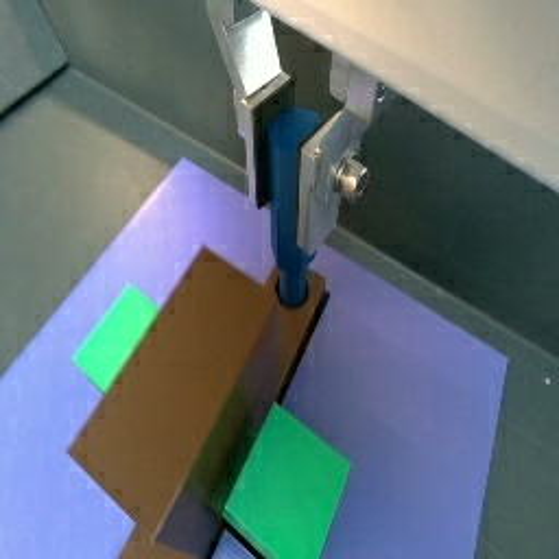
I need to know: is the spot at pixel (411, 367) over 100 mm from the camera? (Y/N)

Y.

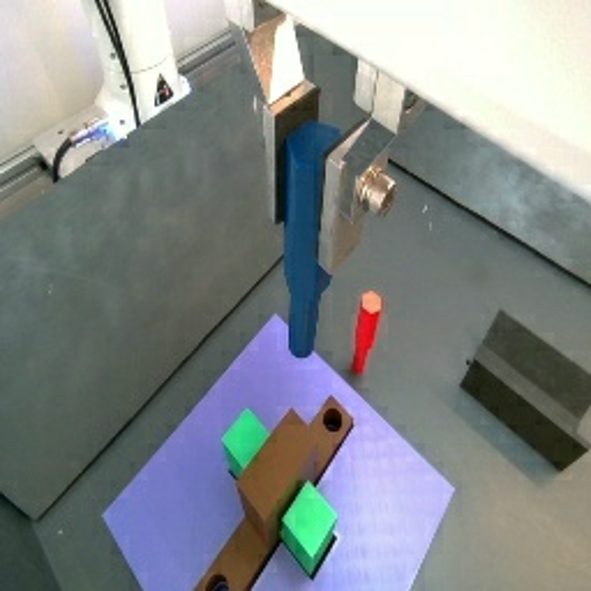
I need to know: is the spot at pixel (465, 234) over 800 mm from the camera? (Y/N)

N.

